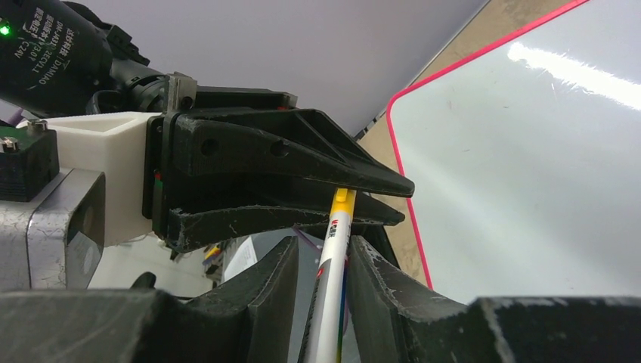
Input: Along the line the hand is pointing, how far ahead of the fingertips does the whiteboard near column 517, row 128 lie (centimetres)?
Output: roughly 14.9 centimetres
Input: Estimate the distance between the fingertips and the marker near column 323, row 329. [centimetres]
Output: roughly 5.3 centimetres
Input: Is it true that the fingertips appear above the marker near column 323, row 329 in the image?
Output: yes
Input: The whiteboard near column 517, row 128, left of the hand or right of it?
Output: right
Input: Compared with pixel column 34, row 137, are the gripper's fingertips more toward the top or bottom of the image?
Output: bottom
